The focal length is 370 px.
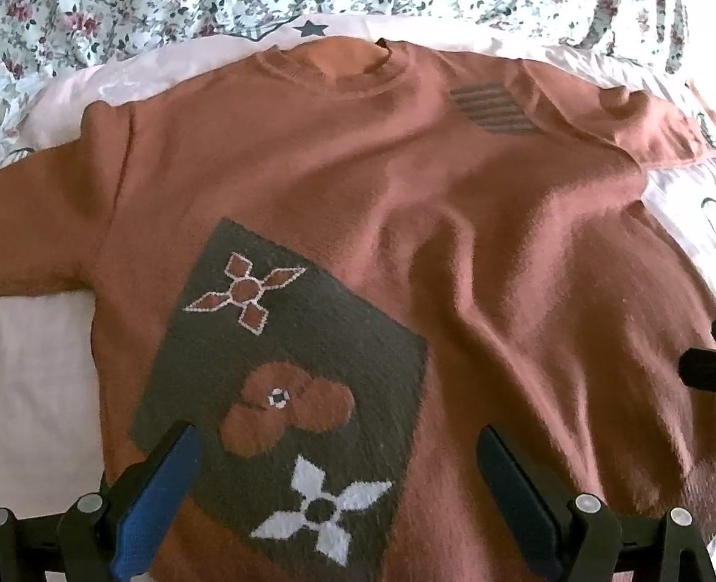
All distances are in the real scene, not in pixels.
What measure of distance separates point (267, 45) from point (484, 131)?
0.28 m

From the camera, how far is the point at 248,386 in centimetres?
19.9

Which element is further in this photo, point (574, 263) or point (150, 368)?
point (574, 263)

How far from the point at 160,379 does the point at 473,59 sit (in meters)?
0.51

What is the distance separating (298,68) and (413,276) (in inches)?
10.39

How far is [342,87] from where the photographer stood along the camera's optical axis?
0.35 m

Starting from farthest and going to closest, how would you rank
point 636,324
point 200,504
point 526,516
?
point 636,324
point 200,504
point 526,516

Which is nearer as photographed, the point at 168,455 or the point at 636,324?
the point at 168,455

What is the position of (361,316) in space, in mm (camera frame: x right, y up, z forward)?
(2, -15, 230)

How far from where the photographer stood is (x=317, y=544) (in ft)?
0.51

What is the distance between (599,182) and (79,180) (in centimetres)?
48.7

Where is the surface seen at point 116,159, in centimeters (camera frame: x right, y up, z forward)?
(-21.5, 12.4, 27.4)

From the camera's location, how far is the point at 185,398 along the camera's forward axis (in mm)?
191

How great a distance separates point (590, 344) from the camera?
22.6 cm

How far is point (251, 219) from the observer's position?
0.26m

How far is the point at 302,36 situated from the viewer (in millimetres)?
402

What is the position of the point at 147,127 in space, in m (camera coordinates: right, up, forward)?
(-0.200, 0.164, 0.298)

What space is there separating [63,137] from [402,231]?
0.39 metres

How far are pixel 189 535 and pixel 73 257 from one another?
217 millimetres

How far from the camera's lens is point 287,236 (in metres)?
0.26

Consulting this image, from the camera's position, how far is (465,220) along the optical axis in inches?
11.14

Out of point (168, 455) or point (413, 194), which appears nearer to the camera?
point (168, 455)

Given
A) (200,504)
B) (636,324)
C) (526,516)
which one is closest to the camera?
(526,516)
